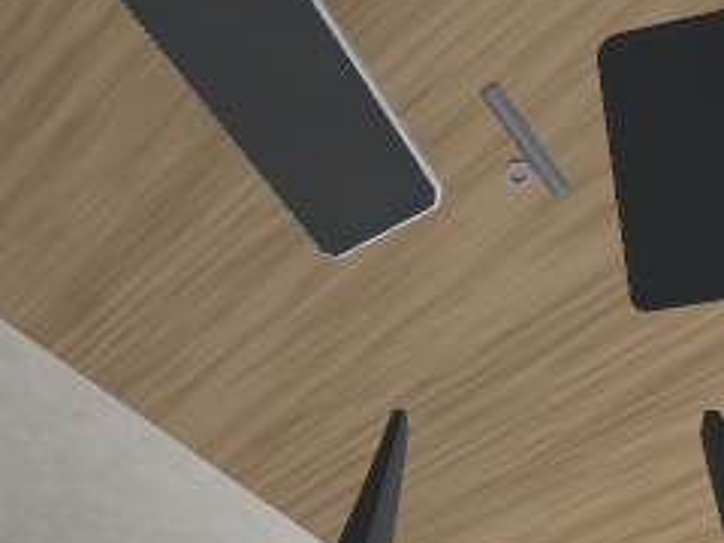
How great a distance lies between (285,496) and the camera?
50.7 centimetres

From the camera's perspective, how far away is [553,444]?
43.1cm

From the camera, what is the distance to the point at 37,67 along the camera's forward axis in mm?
377

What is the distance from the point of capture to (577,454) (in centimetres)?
43.1

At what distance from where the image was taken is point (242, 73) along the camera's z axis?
0.345m

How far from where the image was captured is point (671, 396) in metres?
0.392

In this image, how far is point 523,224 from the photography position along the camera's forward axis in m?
0.358
